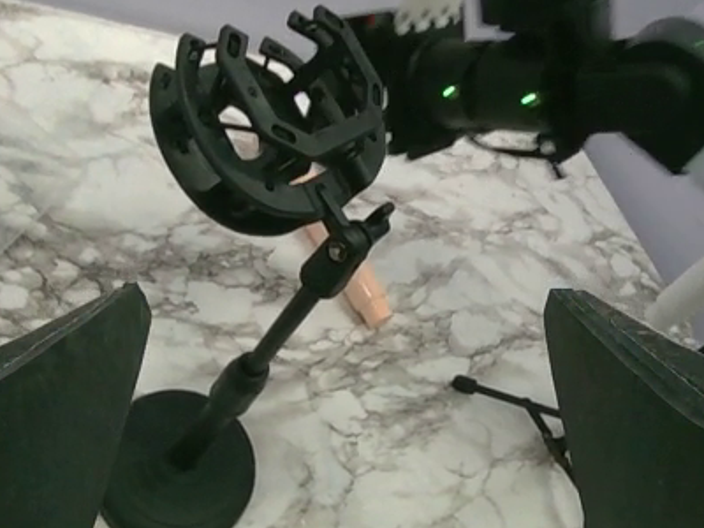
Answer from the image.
is the spot at (48, 222) closer than 400 millimeters to the camera
True or false?
Answer: False
please estimate depth for the spot at (212, 500)
[millimetres]
Answer: Looks like 470 millimeters.
Find the real distance, not the image one, between the spot at (212, 500) and the spot at (102, 206). [millimetres]
Answer: Just about 260 millimeters.
Work out which of the spot at (692, 231) and the spot at (102, 206) is closer to the camera.
Answer: That would be the spot at (102, 206).
Which is nearer in depth, the spot at (382, 435) or the spot at (104, 46)?
Answer: The spot at (382, 435) is in front.
Along the viewing direction, how far away is the spot at (164, 349) (millimetres)?
Answer: I'd estimate 531 millimeters.
Checking: how far is the spot at (48, 222) from the spot at (164, 349) (millimetres)?
Answer: It's about 138 millimeters.
Determine the distance from the spot at (382, 435) to the spot at (692, 231). [millimetres]
Answer: Straight line: 614 millimeters.
